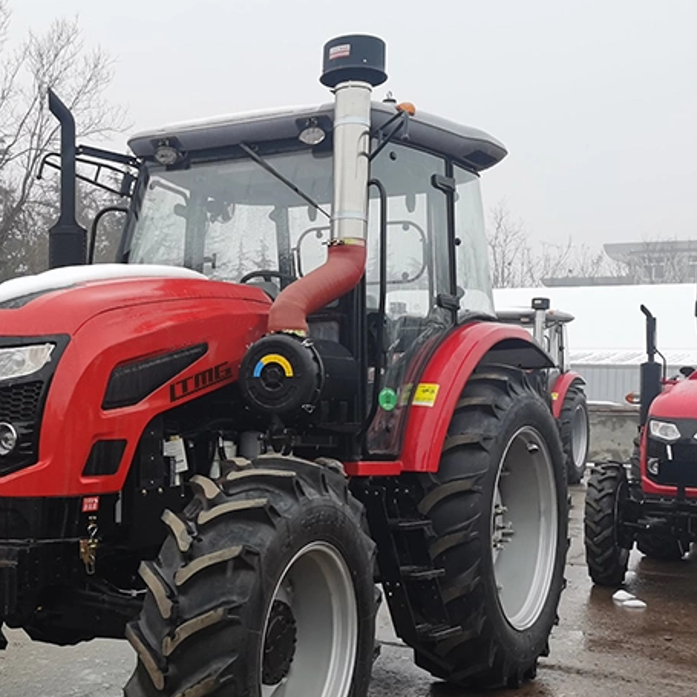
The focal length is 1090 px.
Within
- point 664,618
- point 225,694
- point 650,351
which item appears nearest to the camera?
point 225,694

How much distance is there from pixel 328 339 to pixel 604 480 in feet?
12.2

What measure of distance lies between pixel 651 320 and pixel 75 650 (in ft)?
16.0

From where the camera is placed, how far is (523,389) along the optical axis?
5.27 m

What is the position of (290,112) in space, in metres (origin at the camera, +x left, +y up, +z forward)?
(0.25, 0.99, 4.64)

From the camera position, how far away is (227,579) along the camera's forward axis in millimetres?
3221

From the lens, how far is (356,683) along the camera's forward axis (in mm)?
3755

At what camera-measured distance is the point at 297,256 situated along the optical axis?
4680 millimetres

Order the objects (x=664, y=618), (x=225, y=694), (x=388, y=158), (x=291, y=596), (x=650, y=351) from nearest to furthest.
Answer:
(x=225, y=694)
(x=291, y=596)
(x=388, y=158)
(x=664, y=618)
(x=650, y=351)

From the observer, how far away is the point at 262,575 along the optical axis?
3249 mm

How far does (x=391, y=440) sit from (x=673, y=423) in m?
3.41

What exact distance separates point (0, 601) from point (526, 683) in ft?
8.80

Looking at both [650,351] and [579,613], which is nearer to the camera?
[579,613]

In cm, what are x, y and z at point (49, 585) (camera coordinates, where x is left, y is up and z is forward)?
(101, -80, 362)

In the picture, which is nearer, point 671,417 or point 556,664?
point 556,664

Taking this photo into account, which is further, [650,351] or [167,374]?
[650,351]

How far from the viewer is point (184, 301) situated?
3984mm

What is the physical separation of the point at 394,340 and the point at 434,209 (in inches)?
29.2

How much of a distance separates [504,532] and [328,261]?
188 centimetres

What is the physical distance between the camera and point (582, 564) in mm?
8521

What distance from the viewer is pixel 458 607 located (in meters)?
4.59

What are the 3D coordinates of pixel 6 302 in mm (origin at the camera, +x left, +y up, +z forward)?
(1189, 160, 3772)

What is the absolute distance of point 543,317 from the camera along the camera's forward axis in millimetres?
14438
